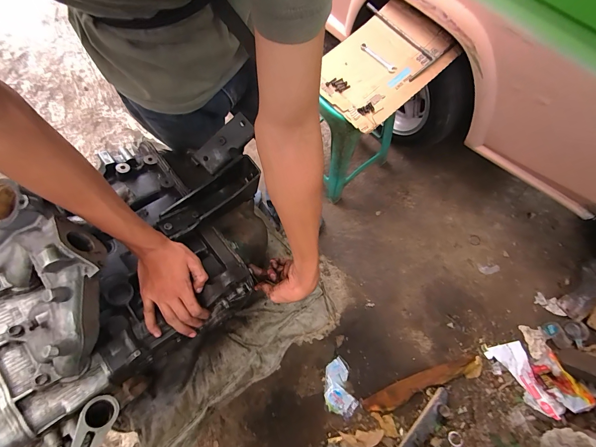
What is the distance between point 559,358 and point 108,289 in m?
1.37

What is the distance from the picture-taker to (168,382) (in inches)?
22.40

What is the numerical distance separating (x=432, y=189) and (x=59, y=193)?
127.6 centimetres

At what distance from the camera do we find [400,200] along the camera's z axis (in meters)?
1.26

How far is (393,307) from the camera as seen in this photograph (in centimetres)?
112.4

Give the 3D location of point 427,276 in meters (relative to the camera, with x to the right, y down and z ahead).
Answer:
(0.522, 0.215, 1.154)

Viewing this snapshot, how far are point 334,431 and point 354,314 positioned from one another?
1.302 ft

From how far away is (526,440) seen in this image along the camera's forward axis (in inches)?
35.40

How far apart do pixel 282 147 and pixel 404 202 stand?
1.05 meters

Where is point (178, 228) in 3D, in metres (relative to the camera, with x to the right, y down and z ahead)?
(-0.200, 0.008, 0.482)

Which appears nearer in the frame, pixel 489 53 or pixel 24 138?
pixel 24 138

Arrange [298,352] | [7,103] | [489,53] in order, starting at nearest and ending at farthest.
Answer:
[7,103], [489,53], [298,352]

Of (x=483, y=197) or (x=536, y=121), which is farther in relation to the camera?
(x=483, y=197)

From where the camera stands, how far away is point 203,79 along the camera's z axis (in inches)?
18.30

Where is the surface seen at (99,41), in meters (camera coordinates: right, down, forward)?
(-0.272, -0.249, 0.393)

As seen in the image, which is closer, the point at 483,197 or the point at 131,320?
the point at 131,320

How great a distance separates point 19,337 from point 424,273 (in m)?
1.17

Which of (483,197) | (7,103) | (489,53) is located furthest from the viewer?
(483,197)

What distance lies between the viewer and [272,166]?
345 mm

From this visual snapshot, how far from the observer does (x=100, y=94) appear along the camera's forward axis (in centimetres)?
148.8

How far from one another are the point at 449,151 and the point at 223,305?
1.24 meters

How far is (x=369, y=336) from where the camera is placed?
3.580 ft

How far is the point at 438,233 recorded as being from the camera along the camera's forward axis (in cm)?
121.2
